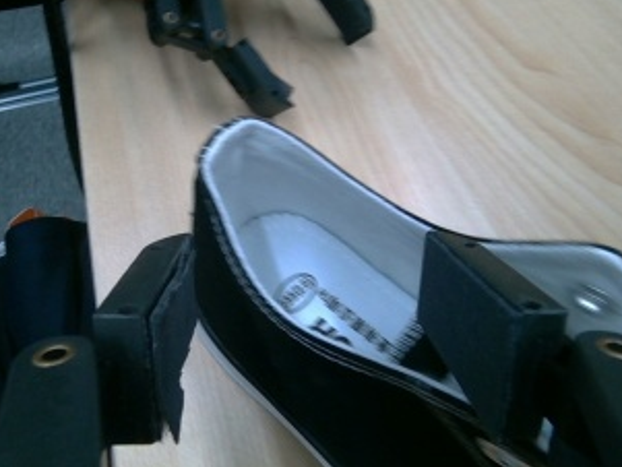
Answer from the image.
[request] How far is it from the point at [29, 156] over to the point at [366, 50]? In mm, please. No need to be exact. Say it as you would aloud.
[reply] nine hundred eighty-eight millimetres
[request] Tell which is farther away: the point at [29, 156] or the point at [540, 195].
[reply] the point at [29, 156]
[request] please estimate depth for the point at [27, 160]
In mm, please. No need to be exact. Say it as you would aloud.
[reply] nine hundred seventy-three millimetres
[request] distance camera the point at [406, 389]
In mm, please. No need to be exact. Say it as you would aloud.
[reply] one hundred five millimetres
